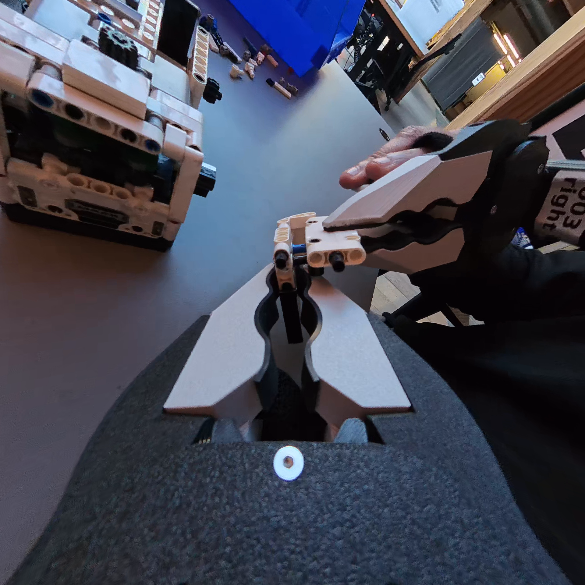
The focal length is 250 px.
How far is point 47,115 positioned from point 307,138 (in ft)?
0.88

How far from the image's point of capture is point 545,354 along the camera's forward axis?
236 millimetres

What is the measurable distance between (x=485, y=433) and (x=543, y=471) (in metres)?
0.04

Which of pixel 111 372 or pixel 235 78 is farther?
pixel 235 78

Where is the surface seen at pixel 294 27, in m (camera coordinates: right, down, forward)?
(0.003, -0.354, 0.328)

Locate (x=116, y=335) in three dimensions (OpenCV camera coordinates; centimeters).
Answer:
(-8.5, 2.1, 11.9)

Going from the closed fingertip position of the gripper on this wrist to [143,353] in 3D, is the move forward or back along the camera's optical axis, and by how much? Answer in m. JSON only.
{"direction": "back", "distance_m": 0.031}

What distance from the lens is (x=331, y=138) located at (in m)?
0.35

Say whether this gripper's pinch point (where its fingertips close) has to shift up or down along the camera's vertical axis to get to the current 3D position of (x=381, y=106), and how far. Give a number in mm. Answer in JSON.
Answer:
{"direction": "up", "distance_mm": 2735}

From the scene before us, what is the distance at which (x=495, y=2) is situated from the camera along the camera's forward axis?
4.19 meters

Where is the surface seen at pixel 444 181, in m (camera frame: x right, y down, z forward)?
(0.078, -0.057, 0.125)

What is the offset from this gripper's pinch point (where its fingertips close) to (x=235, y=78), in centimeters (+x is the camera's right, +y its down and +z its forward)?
(-6.2, -22.0, 11.6)

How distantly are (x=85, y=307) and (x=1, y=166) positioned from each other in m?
0.06

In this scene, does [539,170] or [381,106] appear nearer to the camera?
[539,170]

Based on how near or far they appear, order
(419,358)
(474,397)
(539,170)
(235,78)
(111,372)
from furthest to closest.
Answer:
(235,78)
(474,397)
(539,170)
(111,372)
(419,358)

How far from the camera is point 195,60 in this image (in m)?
0.13

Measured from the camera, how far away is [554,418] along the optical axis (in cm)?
19.9

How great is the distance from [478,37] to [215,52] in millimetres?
6635

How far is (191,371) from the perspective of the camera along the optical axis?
0.07 meters

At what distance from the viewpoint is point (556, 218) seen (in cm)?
15.6

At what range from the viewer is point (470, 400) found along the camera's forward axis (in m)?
0.25

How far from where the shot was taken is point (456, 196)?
135mm

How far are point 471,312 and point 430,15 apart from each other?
408.5 cm

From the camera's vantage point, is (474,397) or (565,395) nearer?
(565,395)

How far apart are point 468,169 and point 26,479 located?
23.2 centimetres

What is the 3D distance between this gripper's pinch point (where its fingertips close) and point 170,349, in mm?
89

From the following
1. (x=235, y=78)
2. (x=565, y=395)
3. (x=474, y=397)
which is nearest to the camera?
(x=565, y=395)
